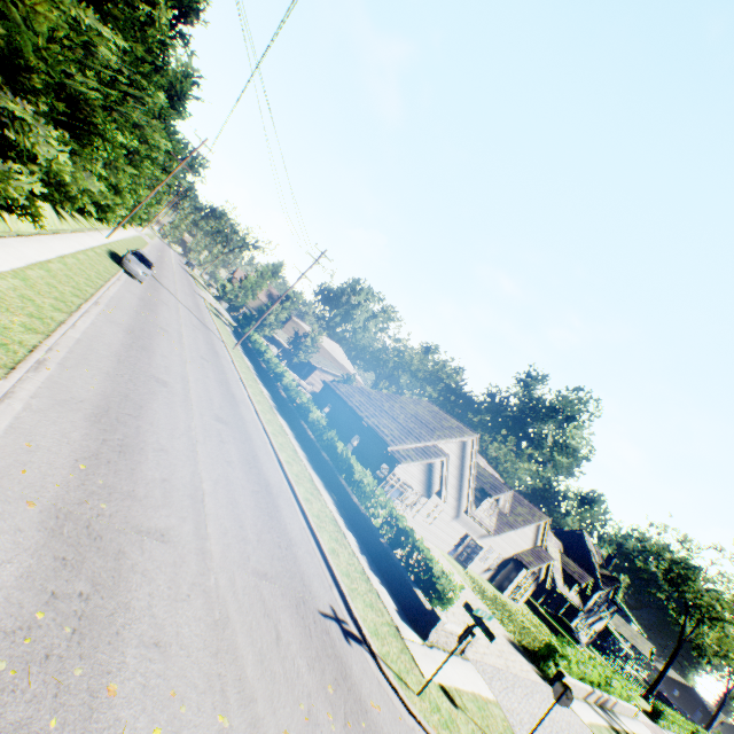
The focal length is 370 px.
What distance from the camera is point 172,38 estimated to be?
13.8 meters

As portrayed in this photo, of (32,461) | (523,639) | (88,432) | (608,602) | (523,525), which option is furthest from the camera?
(608,602)

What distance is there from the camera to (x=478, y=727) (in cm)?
945

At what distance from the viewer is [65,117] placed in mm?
12688

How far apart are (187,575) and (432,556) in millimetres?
9855

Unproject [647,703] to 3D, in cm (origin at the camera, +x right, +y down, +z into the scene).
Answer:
(3648, 4380, 4775)

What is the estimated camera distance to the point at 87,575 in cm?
507

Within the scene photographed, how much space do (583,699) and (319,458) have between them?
68.4ft

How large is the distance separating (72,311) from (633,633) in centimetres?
9296

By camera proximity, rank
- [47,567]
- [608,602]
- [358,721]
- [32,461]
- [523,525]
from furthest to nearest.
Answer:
1. [608,602]
2. [523,525]
3. [358,721]
4. [32,461]
5. [47,567]

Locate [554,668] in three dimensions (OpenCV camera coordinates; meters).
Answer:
(10.13, 16.27, 19.83)

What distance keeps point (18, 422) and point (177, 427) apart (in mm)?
4676

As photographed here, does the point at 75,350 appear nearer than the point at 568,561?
Yes

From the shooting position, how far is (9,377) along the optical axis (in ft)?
23.2

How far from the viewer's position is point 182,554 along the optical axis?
22.2 ft

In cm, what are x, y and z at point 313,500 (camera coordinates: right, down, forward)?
(-212, 530, 1456)

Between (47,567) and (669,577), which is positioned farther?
(669,577)

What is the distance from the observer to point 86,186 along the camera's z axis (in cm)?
1716

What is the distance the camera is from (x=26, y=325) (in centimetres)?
920

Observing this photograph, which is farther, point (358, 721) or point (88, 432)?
point (88, 432)

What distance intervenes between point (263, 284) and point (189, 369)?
5677cm

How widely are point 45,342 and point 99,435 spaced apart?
11.0ft

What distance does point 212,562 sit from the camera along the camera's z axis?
7.21 m
